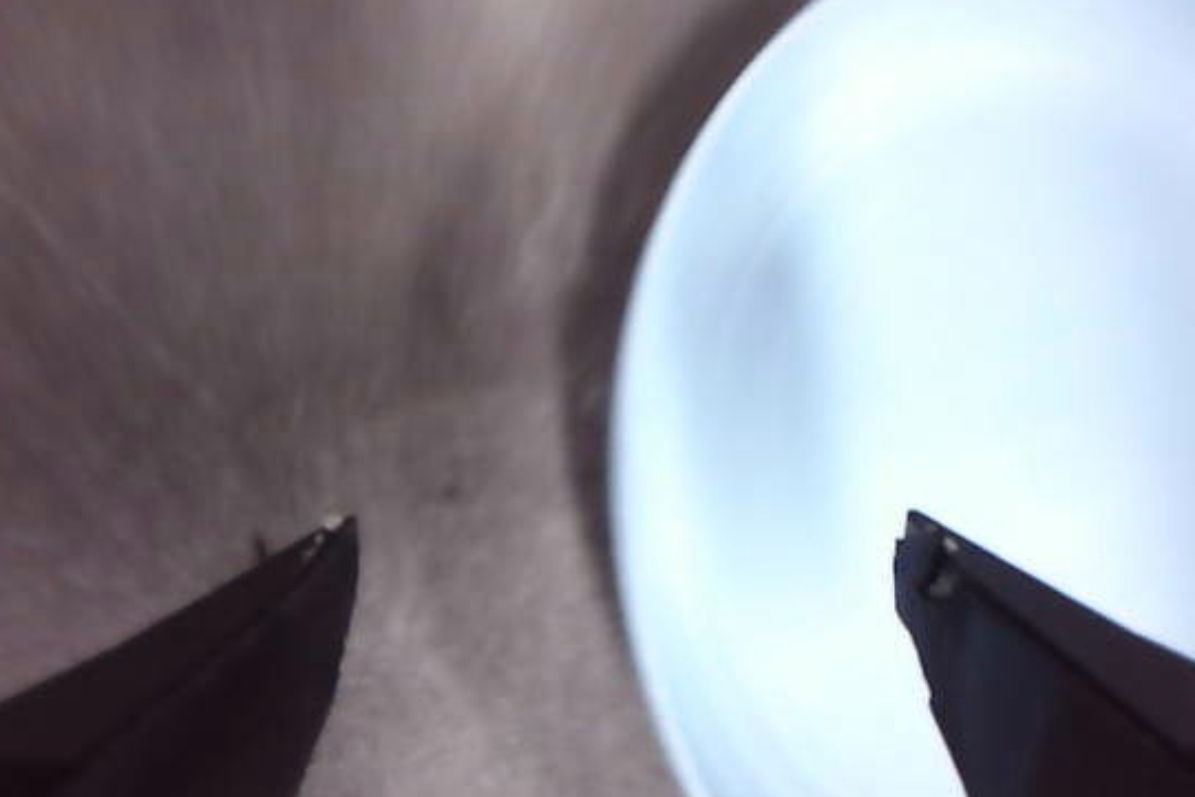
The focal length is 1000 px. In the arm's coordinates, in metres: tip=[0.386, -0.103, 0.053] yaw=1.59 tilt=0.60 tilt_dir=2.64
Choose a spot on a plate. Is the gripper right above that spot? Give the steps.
Plate: at (977, 272)
Where the gripper would land: (550, 537)
Offset right in the image ~ 0.087 m
Offset up in the image ~ 0.051 m
Image right, in the arm's axes = (cos(yaw), sin(yaw)) = (cos(1.59), sin(1.59)) = (-0.019, 1.000)
Image up, in the arm's axes = (-sin(yaw), cos(yaw)) = (-1.000, -0.019)
Move = offset right * image right + offset up * image up = 0.087 * (-0.019, 1.000) + 0.051 * (-1.000, -0.019) = (-0.053, 0.086) m
Target = tip + move = (0.386, -0.103) + (-0.053, 0.086) = (0.333, -0.017) m
Length of the move = sqrt((-0.053)**2 + 0.086**2) = 0.101 m
Lined up (within 0.02 m)? 0.101 >= 0.02, so no
